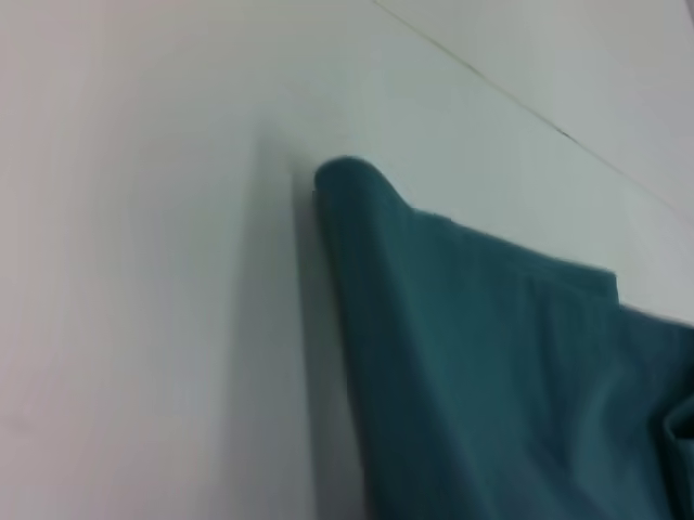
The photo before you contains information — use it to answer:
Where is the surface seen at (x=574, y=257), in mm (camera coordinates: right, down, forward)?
(147, -5, 416)

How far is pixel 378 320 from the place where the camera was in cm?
23.0

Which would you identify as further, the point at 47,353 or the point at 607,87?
the point at 607,87

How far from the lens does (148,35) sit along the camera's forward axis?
0.234m

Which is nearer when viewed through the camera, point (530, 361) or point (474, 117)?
point (530, 361)

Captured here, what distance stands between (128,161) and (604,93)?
0.476 metres

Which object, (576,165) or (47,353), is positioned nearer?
(47,353)

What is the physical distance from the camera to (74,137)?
0.656 feet

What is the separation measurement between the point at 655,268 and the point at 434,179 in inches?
10.46

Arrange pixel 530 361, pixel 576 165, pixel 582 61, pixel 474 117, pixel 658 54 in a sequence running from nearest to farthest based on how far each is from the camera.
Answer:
pixel 530 361 → pixel 474 117 → pixel 576 165 → pixel 582 61 → pixel 658 54

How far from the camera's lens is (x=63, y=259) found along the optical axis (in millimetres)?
184

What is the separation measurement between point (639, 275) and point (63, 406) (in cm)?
42.5

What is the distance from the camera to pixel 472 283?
0.315 meters

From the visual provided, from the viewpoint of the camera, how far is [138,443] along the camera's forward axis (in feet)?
0.593

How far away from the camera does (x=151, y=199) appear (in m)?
0.211

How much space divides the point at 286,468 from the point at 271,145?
0.399ft

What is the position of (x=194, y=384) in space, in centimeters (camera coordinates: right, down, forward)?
(-4.4, 3.6, 19.9)

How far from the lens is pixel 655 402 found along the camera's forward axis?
419 mm

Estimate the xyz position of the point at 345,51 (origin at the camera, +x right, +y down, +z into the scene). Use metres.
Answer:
(0.003, -0.102, 0.317)

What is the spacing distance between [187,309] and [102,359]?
0.032 metres

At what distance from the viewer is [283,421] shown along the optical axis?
216 millimetres

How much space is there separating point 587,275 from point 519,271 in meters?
0.091

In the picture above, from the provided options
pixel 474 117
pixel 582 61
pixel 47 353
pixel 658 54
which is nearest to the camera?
pixel 47 353
